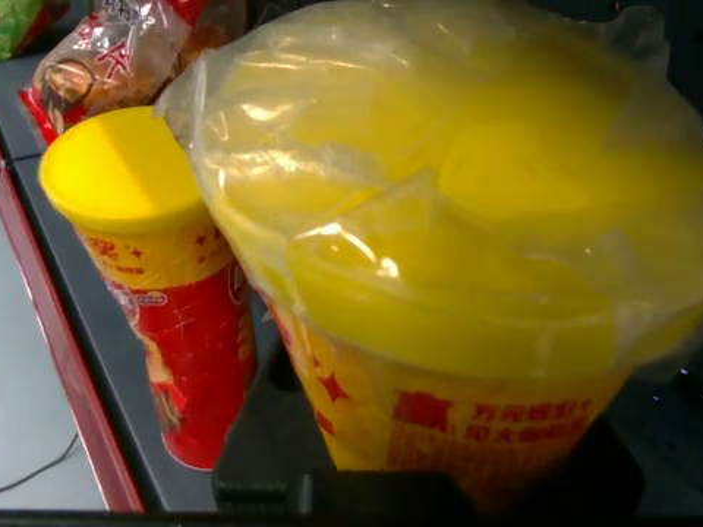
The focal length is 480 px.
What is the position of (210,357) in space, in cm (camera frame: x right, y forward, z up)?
(-6.4, 21.8, -4.3)

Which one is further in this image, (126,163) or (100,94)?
(100,94)

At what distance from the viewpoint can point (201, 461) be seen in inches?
10.98

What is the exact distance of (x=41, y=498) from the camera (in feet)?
3.569

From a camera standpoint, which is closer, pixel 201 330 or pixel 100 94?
pixel 201 330

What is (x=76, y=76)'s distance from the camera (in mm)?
535

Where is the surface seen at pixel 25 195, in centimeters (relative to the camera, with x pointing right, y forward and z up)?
(-31.1, 46.0, 6.5)

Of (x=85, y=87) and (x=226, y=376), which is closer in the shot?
(x=226, y=376)

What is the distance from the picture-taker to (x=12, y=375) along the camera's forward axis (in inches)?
50.31

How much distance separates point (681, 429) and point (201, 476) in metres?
0.322

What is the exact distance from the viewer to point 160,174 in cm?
18.5

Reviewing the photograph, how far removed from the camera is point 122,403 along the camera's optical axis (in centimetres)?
32.0

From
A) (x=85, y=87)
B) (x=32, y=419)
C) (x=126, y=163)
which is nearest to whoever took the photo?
(x=126, y=163)

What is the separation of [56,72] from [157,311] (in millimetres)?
484

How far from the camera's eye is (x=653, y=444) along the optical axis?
0.341 metres

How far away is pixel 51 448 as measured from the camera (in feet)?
3.803

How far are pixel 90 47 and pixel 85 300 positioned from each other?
32.6 cm

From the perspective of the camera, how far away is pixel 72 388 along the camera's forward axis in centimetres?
34.7

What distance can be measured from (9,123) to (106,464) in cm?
45.6

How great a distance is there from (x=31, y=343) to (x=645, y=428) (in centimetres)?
148.7

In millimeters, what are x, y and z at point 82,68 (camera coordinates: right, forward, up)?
(-298, 533, 217)

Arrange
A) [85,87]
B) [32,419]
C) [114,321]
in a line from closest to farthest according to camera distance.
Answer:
[114,321] → [85,87] → [32,419]

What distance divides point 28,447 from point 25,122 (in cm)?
94.4
